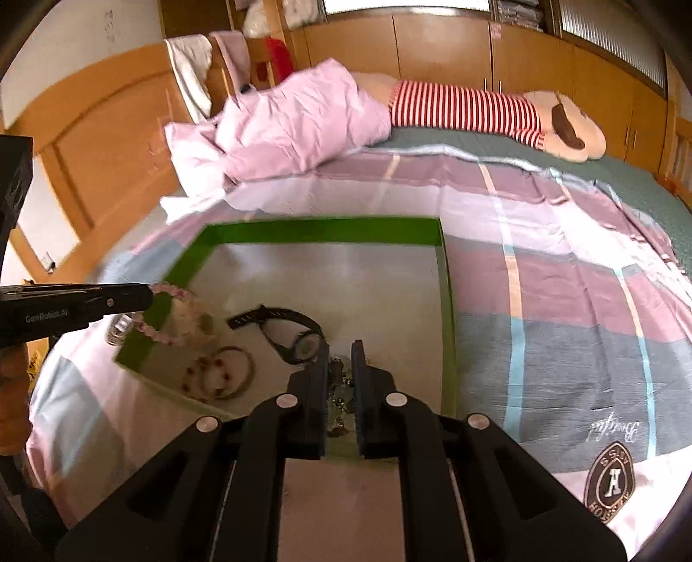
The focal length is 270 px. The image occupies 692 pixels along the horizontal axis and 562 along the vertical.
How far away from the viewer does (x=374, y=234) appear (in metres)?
0.263

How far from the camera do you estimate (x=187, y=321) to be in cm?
21.1

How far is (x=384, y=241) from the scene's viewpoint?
0.266m

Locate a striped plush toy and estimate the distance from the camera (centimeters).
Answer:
[475,113], 64.1 centimeters

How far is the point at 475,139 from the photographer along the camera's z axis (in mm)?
622

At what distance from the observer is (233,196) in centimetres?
47.3

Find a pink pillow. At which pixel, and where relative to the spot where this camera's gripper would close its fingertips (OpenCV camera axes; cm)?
(294, 125), offset (-10.2, -37.6, 37.0)

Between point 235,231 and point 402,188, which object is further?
point 402,188

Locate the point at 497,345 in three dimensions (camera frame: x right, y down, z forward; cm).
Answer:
(14.1, 5.8, 20.8)

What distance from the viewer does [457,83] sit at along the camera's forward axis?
2.456ft

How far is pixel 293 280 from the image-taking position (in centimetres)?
30.5

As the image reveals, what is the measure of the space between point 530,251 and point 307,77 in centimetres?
66.4

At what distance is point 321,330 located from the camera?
25.1 centimetres

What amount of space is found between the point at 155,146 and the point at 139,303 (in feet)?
1.878

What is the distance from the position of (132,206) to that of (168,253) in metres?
0.244

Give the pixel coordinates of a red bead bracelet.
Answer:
[225,376]

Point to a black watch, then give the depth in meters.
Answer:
[285,328], 0.257 meters

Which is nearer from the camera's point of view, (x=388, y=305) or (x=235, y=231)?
(x=388, y=305)

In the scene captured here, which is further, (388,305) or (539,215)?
(539,215)

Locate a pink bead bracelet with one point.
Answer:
(173, 315)

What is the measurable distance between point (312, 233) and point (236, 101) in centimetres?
48.5

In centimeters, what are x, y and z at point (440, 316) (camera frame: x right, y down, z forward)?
(9.4, 3.3, 24.1)
